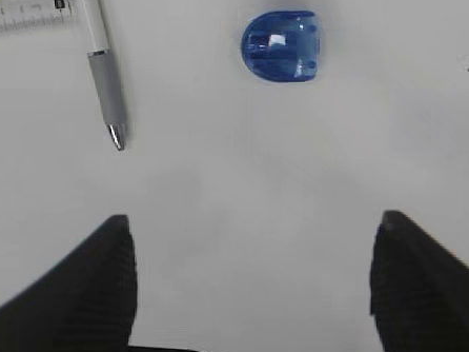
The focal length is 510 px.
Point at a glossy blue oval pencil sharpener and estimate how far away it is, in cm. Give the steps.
Location: (281, 41)
Endpoints: (241, 46), (319, 46)
Apparent span = 319 - 241 = 78 px
Physical span ≈ 4.0 cm
Distance = focal length × physical span / apparent span = 510 × 4.0 / 78 = 26.2 cm
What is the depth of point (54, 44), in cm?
28.2
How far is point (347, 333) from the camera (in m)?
0.315
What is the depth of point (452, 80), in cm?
27.9
